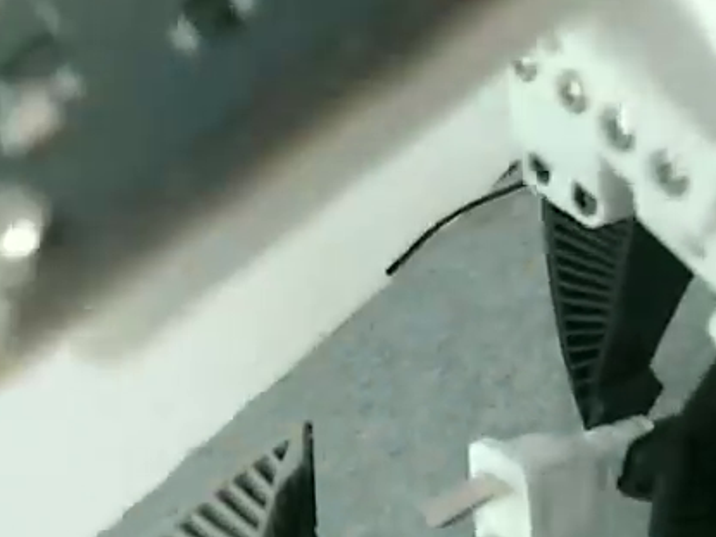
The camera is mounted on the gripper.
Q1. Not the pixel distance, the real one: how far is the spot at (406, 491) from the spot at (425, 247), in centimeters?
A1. approx 22.8cm

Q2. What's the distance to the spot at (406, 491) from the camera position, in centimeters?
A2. Depth: 41.7cm.

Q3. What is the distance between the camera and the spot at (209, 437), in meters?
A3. It's 0.541m away.

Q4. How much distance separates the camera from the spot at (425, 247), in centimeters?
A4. It's about 59.7cm away.

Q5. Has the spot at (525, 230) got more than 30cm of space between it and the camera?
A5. Yes

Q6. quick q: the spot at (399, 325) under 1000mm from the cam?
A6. Yes

